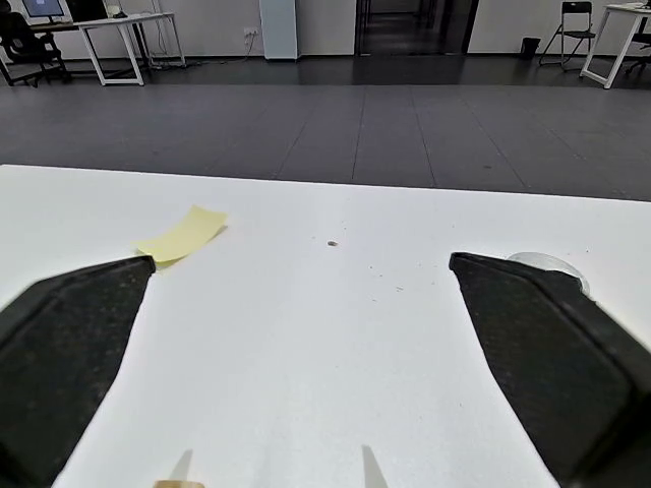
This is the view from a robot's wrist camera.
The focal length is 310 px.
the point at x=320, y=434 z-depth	0.193 m.
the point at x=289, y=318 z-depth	0.265 m.
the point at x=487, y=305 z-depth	0.081 m.
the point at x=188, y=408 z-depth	0.209 m.
